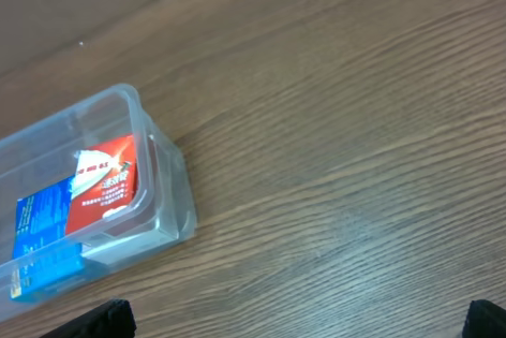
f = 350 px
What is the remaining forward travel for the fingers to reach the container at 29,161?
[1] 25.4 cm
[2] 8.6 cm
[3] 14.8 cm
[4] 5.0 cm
[1] 25.4 cm
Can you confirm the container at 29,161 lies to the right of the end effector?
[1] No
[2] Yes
[1] No
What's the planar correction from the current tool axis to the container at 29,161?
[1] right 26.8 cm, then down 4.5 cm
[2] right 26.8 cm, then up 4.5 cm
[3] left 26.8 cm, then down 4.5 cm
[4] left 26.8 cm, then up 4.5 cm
[3] left 26.8 cm, then down 4.5 cm
